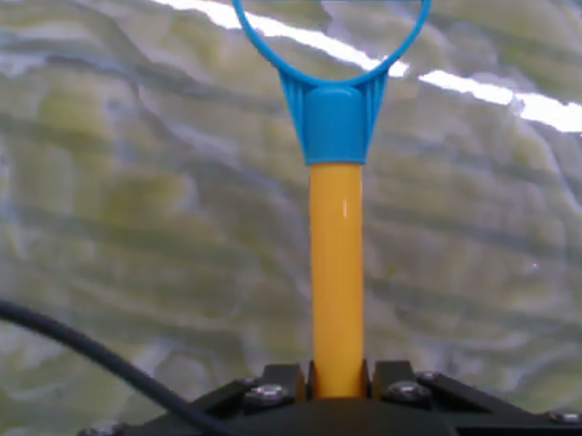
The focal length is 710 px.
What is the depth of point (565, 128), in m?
0.402
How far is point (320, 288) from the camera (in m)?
0.159
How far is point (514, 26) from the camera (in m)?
0.416
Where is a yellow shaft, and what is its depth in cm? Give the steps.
Pixel: (337, 229)
Endpoints: (311, 280), (362, 279)
Span in pixels = √((362 - 311)² + (280 - 279)²) = 51 px
Actual span ≈ 1.1 cm
Distance = focal length · actual span / span in pixels = 710 · 1.1 / 51 = 15.3 cm
